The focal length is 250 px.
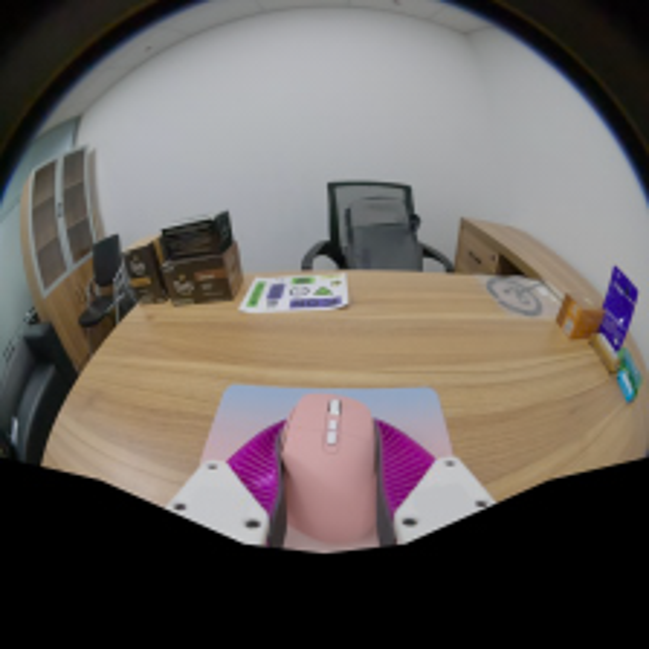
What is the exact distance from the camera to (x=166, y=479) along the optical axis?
0.631 ft

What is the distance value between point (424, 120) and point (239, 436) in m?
1.808

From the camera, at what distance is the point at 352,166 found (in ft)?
4.439

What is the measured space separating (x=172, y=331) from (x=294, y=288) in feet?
0.850

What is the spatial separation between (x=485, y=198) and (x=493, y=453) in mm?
1815

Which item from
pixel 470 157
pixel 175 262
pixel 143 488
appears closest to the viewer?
pixel 143 488

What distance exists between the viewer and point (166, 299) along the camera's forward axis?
1.685 feet

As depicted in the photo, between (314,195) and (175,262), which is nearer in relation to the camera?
(175,262)

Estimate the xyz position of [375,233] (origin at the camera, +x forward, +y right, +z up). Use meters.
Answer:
(1.028, 0.216, 0.389)

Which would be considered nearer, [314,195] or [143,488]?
[143,488]

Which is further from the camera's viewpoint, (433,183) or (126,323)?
(433,183)

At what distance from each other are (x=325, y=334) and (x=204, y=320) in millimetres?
234

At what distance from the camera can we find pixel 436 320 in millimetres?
404

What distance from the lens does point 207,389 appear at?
30.4 centimetres

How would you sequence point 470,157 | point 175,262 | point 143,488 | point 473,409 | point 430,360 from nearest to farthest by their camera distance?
1. point 143,488
2. point 473,409
3. point 430,360
4. point 175,262
5. point 470,157

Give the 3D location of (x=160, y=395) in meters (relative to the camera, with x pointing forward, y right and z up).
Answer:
(0.291, -0.231, -0.101)

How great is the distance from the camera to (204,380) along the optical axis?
1.037ft

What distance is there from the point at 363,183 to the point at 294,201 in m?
0.556

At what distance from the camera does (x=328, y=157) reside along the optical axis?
1.327m

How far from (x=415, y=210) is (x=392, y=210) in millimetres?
586

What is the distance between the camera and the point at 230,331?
40.6 centimetres

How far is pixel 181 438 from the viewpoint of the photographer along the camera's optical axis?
23.9 centimetres

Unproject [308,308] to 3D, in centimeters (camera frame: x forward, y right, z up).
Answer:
(45.0, -2.9, 2.7)
